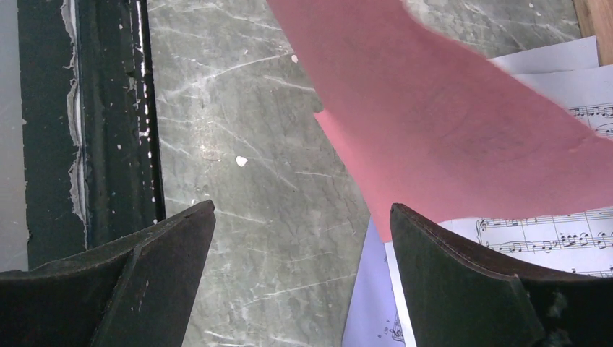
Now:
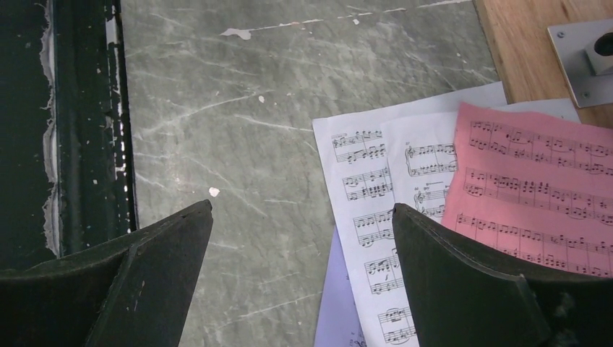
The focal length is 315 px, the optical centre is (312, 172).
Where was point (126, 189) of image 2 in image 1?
[150, 155]
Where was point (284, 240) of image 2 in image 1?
[316, 216]
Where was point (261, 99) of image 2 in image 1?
[294, 59]
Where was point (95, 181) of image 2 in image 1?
[119, 146]
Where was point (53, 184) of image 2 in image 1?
[78, 148]
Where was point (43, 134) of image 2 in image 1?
[66, 94]
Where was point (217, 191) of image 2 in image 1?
[244, 160]
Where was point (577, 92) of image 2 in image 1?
out of view
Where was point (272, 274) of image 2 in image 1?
[302, 252]
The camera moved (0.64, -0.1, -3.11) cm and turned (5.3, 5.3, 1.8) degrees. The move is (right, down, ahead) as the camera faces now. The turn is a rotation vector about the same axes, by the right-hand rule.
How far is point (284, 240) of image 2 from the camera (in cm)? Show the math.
Same point in image 1: (316, 216)
Lens distortion: small
Corrected for the turn = (316, 216) rotated by (-5.3, -5.3, -1.8) degrees = (288, 247)
Shift in y = 247 − 240 = 7 px, too small to triangulate
Depth ≈ 29.6 cm
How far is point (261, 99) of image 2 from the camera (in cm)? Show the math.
Same point in image 1: (294, 59)
Lens distortion: small
Corrected for the turn = (294, 59) rotated by (-5.3, -5.3, -1.8) degrees = (262, 91)
Shift in y = 91 − 99 = -8 px, too small to triangulate
Depth ≈ 32.7 cm
